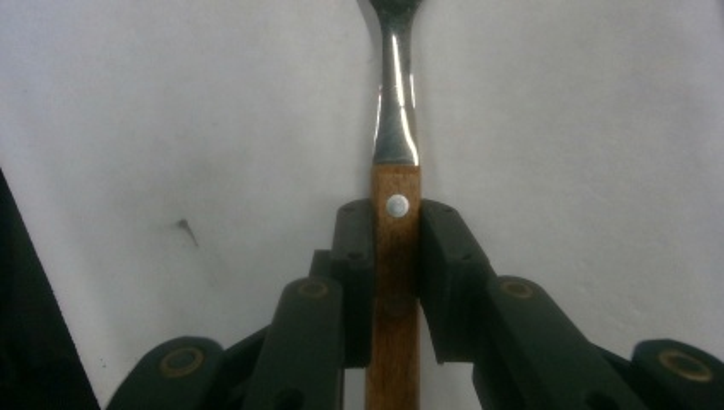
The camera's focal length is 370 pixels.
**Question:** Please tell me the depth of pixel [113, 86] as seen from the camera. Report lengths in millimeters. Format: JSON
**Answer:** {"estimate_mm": 110}

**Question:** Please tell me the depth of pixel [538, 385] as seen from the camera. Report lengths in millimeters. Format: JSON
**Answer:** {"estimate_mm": 48}

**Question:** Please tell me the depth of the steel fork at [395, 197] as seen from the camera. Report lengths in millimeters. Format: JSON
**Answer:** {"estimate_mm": 88}

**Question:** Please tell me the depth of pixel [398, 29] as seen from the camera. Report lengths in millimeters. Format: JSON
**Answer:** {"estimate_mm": 106}

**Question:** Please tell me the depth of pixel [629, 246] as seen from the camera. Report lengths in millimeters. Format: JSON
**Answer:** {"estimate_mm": 115}

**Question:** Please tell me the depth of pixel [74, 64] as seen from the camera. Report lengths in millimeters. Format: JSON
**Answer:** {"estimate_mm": 109}

